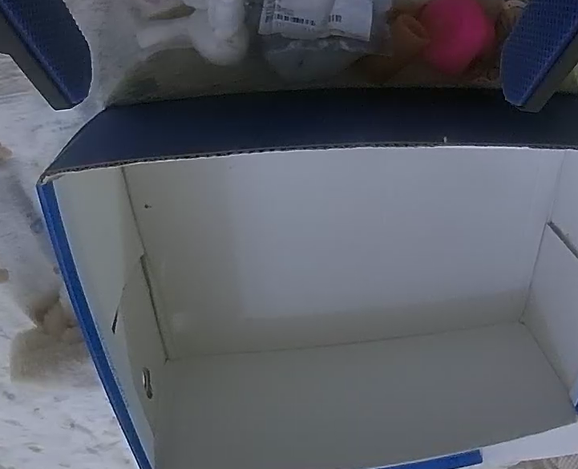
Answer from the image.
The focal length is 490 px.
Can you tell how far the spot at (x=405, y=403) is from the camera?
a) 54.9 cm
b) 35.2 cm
b) 35.2 cm
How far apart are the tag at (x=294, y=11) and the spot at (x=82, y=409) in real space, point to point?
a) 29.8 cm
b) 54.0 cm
b) 54.0 cm
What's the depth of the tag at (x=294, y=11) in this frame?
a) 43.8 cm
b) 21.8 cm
b) 21.8 cm
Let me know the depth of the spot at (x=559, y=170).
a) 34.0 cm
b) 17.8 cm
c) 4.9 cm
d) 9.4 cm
a) 34.0 cm
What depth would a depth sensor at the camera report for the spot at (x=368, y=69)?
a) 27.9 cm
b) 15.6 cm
a) 27.9 cm
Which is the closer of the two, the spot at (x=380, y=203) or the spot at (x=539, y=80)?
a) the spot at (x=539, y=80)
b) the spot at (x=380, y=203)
a) the spot at (x=539, y=80)
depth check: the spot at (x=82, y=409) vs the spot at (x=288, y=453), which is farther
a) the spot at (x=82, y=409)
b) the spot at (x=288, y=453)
a) the spot at (x=82, y=409)
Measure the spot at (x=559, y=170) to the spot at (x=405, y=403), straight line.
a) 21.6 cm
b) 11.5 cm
a) 21.6 cm
